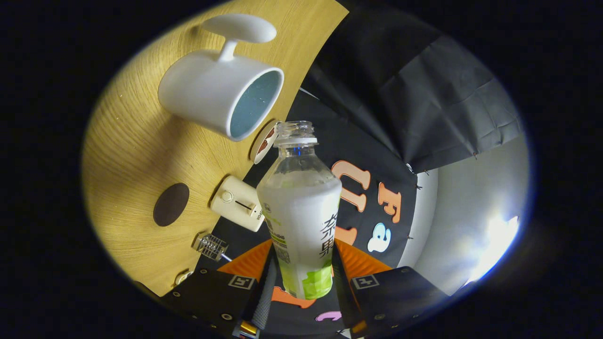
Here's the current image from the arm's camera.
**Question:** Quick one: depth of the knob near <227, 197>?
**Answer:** About 0.372 m.

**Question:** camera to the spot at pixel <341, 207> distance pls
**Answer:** The spot at pixel <341, 207> sits about 0.831 m away.

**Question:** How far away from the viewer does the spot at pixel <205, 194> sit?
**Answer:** Looks like 0.330 m.

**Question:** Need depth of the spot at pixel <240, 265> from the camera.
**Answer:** Its depth is about 0.087 m.

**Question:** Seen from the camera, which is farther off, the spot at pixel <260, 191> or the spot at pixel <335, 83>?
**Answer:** The spot at pixel <335, 83> is more distant.

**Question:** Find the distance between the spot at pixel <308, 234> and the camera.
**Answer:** Depth: 0.092 m.

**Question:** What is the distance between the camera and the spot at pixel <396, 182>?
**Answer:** 1.158 m, roughly.

